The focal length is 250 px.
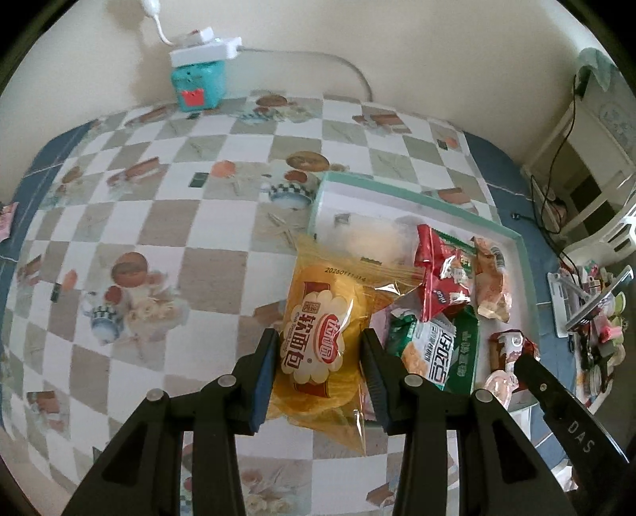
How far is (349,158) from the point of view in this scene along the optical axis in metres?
0.293

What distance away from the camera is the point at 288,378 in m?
0.098

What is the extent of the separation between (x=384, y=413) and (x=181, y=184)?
0.977 feet

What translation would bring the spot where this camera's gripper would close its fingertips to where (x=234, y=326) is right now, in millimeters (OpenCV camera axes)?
(-70, 11, 65)

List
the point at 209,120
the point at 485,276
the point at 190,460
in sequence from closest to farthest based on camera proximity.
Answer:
1. the point at 190,460
2. the point at 485,276
3. the point at 209,120

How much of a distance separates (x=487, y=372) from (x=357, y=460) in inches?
6.41

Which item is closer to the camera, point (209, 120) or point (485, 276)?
point (485, 276)

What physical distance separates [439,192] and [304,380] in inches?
11.99

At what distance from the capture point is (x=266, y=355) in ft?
0.306

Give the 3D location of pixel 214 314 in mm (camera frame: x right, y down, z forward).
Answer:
(-89, 37, 197)

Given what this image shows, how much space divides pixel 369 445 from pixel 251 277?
18.3 cm

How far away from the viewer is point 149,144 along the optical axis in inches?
10.69

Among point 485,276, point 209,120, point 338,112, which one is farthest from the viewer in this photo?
point 338,112

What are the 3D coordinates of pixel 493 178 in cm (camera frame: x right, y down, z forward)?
(33.0, -17.8, 34.4)

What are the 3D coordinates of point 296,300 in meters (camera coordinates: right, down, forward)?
(-0.010, 0.013, 0.113)

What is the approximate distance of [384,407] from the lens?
0.233 feet

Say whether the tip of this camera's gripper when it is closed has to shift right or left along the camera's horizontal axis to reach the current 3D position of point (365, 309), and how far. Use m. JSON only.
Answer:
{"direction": "right", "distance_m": 0.023}

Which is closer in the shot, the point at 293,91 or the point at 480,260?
the point at 480,260

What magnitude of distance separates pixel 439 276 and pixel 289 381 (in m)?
0.132

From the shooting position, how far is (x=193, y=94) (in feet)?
0.907

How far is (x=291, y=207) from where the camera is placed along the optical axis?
9.84 inches

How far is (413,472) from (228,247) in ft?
0.735

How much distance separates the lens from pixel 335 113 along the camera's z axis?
33.6cm

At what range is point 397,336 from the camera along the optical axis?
0.160 metres

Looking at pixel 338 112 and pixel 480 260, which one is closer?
pixel 480 260

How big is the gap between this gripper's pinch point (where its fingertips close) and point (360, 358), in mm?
32

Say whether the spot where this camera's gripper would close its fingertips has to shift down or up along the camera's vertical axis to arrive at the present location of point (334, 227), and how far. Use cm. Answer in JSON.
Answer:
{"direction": "up", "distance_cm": 7.3}
